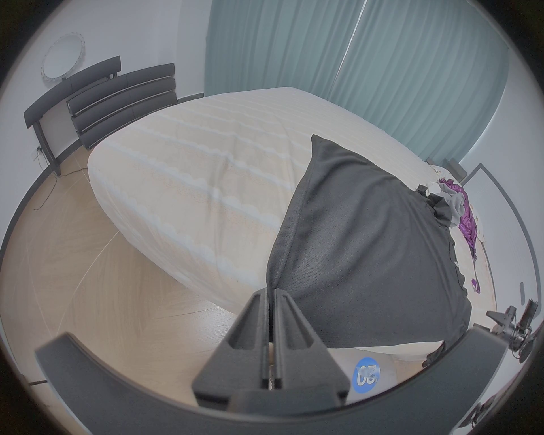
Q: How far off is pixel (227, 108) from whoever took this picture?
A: Approx. 396 millimeters.
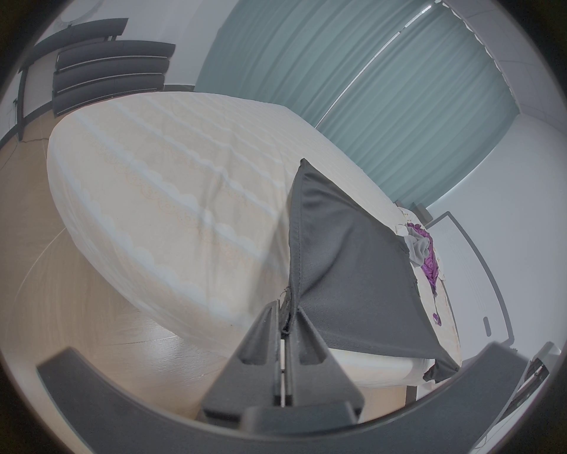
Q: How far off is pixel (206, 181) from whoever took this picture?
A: Approx. 190 millimeters.
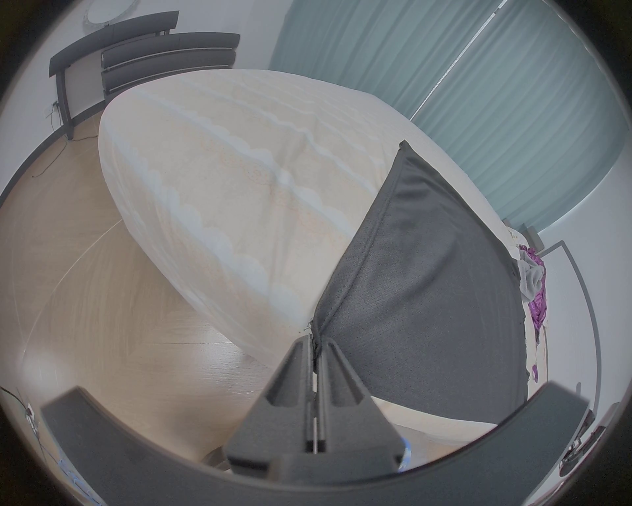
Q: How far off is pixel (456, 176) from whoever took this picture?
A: Approx. 536 millimeters.
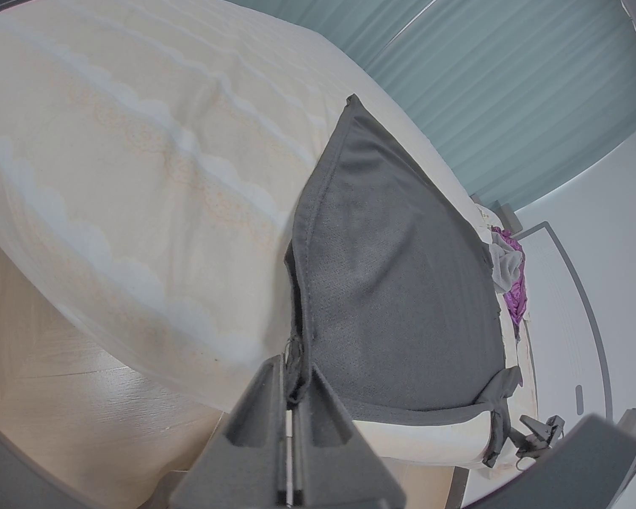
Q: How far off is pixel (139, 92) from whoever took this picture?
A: Approx. 88 millimeters.
